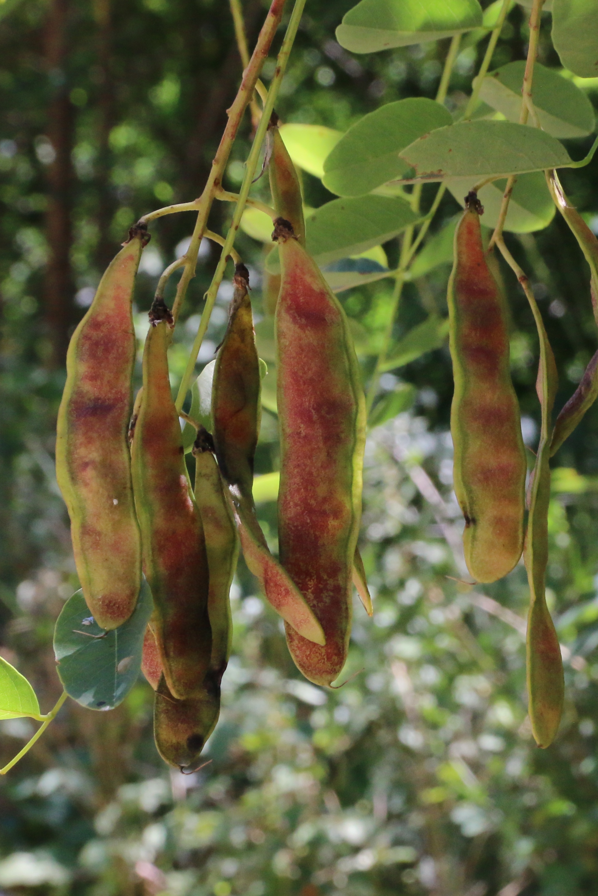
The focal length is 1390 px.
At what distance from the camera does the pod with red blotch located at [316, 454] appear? approx. 0.220 m
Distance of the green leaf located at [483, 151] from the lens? approx. 0.230 m
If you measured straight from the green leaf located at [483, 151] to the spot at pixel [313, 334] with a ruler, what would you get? approx. 0.042 m
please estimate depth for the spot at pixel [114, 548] approx. 0.220 m
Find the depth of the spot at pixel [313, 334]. approx. 0.225 m
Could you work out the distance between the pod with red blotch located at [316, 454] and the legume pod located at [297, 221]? approx. 0.049 m
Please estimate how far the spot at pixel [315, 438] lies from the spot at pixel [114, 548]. approx. 0.036 m
